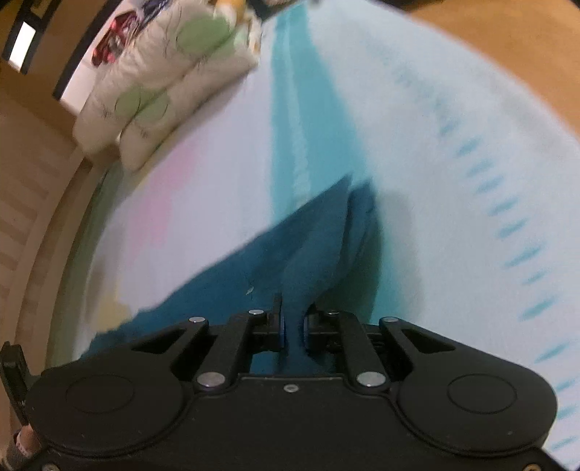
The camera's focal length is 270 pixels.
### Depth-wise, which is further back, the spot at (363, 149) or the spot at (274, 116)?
spot at (274, 116)

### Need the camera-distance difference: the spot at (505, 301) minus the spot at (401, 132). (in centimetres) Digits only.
-9.9

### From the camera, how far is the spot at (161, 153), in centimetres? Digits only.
60.2

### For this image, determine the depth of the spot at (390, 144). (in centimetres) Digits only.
22.1

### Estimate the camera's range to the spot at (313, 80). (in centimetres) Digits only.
34.9

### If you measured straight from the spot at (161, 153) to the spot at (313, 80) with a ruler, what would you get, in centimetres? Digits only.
43.7

